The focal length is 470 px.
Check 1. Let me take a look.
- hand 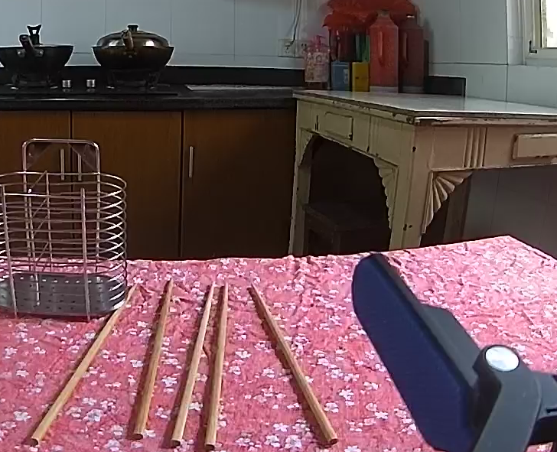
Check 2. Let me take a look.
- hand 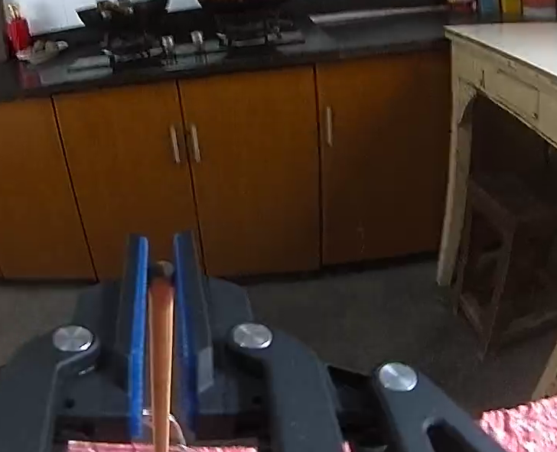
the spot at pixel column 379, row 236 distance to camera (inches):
58.8
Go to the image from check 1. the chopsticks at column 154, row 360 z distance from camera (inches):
15.0
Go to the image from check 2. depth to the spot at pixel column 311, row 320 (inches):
54.7
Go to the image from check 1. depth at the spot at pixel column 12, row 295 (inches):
16.4
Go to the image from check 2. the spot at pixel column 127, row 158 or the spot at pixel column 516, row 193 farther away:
spot at pixel column 127, row 158
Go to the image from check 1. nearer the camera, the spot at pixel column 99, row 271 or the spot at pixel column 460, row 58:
spot at pixel column 99, row 271
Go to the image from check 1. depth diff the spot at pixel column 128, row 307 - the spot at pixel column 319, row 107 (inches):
-35.4
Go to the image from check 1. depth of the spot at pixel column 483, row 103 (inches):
52.1
